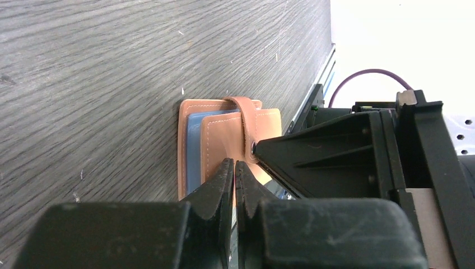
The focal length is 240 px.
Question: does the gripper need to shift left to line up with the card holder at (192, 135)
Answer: Yes.

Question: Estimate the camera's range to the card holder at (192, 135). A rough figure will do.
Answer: The camera is 135 mm from the card holder at (192, 135).

